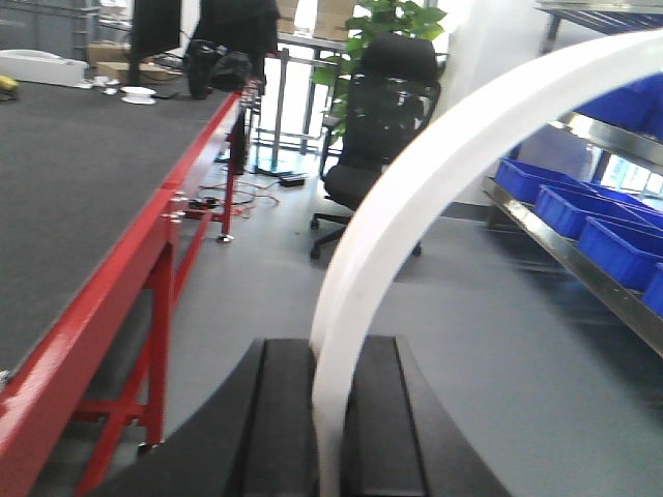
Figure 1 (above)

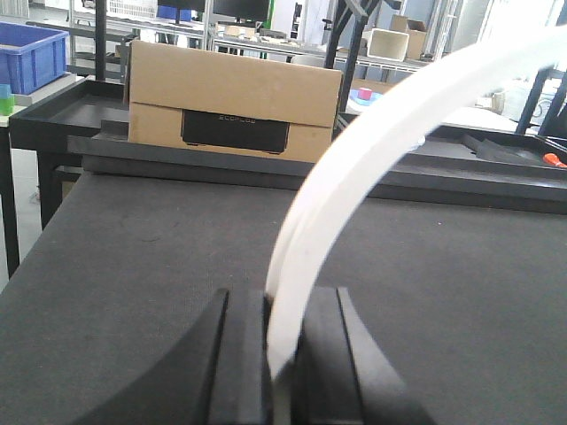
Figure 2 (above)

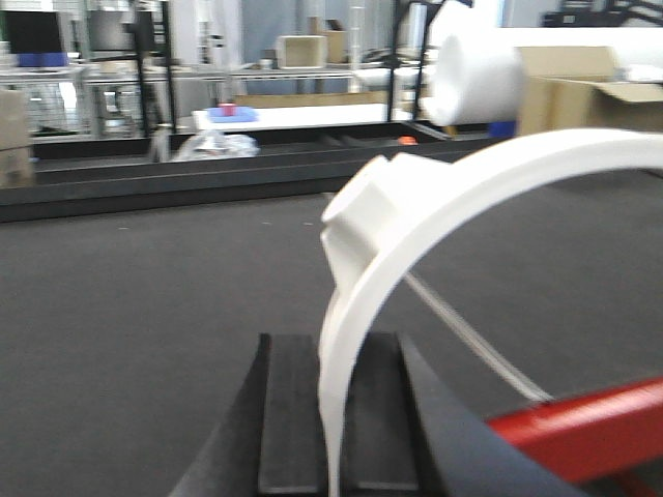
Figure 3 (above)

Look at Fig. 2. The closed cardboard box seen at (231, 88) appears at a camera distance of 0.93m.
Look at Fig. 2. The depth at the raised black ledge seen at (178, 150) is 0.94m.
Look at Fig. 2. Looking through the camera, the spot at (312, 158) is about 1.01m away.
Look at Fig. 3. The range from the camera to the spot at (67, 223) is 1.20m.
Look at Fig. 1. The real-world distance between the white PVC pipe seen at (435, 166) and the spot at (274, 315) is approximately 1.94m.
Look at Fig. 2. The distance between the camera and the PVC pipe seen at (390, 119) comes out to 0.09m.
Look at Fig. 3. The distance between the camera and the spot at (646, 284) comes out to 0.94m.
